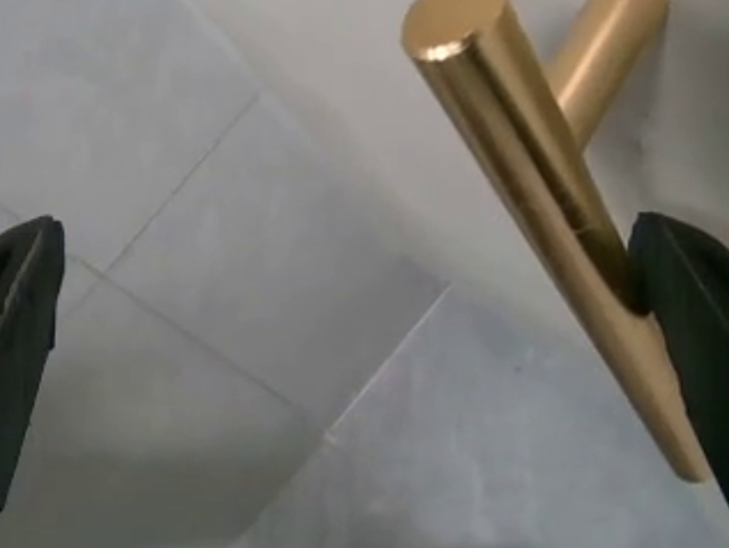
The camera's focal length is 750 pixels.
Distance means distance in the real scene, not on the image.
- Any idea how far the spot at x=185, y=196 is from the spot at x=663, y=176? Answer in a sentence.
- In the real scene, the spot at x=185, y=196 and the spot at x=663, y=176 are separated by 18.2 inches, point to point.
- In three-dimensional space, how far apart are the spot at x=431, y=401 and the spot at x=366, y=341? Answer in a sentence.
- The distance from the spot at x=431, y=401 to the spot at x=366, y=341 is 4.0 inches.
- What distance is the spot at x=366, y=484 from the camera at? Answer in a sentence.
- The camera's distance to the spot at x=366, y=484 comes out to 34.3 inches.
